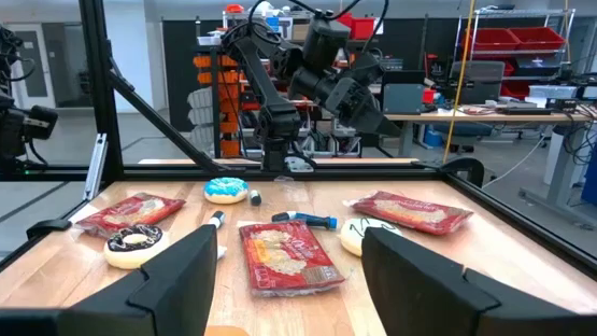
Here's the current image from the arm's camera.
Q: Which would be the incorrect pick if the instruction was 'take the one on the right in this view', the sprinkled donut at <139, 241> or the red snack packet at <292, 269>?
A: the sprinkled donut
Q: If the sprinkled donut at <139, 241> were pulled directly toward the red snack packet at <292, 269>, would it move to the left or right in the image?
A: right
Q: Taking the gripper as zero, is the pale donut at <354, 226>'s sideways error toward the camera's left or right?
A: right
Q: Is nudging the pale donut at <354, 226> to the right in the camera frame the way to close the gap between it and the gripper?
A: no
